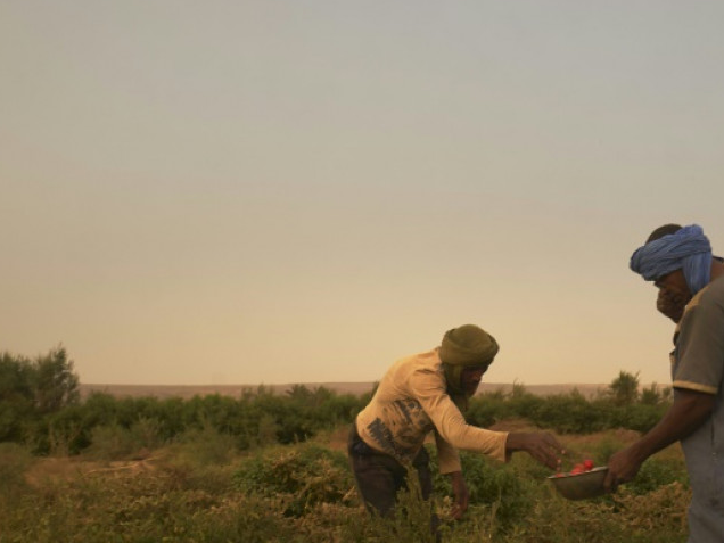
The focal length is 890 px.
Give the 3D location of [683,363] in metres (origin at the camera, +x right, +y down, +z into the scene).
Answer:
(1.20, 0.35, 3.27)

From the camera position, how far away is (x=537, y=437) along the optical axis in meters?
4.37

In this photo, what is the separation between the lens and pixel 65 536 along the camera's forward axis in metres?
6.13

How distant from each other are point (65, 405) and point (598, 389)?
1676 cm

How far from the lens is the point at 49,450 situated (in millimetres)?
23059

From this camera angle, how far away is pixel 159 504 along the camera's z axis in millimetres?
7251

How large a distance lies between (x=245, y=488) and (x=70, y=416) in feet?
54.3

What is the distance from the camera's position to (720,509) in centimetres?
326

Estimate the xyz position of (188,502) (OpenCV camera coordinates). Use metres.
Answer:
(-1.51, 2.01, 7.88)

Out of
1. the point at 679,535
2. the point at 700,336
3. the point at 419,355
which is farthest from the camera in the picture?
the point at 679,535

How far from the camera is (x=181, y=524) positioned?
20.6 ft

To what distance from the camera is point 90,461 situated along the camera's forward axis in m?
19.3

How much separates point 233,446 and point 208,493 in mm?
11574

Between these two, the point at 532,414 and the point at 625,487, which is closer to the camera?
the point at 625,487

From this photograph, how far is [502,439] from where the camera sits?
4.48 meters

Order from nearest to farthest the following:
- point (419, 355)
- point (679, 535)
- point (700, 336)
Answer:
point (700, 336) < point (419, 355) < point (679, 535)

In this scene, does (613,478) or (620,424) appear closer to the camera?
(613,478)

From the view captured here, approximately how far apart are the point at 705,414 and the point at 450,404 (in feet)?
6.01

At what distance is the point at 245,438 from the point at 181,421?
2.36m

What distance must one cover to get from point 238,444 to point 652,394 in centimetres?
1393

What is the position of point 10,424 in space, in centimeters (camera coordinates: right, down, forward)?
(-914, 399, 2397)

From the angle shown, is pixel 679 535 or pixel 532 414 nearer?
pixel 679 535

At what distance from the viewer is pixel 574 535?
17.6 feet
